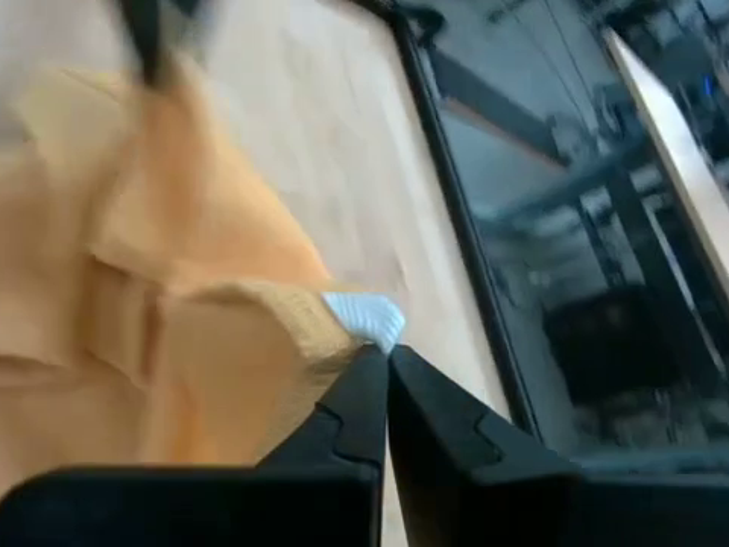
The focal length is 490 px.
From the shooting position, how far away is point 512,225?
8.701 feet

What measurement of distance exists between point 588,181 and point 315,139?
2532 mm

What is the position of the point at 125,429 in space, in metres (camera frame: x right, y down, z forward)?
(-0.116, 0.075, 0.232)

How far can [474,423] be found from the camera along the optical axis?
7.0cm

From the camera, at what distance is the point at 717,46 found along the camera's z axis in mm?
3157

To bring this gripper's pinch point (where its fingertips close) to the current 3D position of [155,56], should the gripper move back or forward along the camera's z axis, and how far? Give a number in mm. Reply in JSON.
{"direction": "forward", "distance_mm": 63}

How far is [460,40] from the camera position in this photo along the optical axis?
10.203 feet

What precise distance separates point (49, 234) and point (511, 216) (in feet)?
8.56

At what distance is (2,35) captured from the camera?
0.975 feet

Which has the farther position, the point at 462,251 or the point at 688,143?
the point at 688,143

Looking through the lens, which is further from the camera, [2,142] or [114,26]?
[114,26]

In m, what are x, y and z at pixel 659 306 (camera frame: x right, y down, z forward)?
(1.324, 0.148, 2.268)

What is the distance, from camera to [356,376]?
8.5 cm

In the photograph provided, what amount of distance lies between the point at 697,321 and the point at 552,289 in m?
0.69

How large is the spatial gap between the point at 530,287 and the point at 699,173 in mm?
882

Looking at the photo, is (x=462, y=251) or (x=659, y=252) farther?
(x=659, y=252)

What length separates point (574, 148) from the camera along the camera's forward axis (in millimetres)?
3650

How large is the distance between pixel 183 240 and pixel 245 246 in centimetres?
2.6

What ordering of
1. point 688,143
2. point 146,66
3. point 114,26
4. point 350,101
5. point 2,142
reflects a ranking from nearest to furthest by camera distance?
point 146,66
point 2,142
point 114,26
point 350,101
point 688,143

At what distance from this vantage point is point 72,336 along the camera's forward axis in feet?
0.73

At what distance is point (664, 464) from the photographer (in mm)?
2208

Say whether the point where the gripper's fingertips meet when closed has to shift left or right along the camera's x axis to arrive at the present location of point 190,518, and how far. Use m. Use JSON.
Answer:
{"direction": "left", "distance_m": 0.018}

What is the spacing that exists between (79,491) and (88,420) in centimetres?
22.9

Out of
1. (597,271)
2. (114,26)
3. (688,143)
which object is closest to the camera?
(114,26)

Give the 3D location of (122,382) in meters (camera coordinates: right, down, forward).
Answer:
(-0.119, 0.054, 0.236)

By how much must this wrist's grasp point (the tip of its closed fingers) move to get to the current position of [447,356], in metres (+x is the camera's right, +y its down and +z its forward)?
(0.074, 0.061, 0.373)

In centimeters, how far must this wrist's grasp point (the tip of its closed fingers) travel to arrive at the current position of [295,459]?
5.3
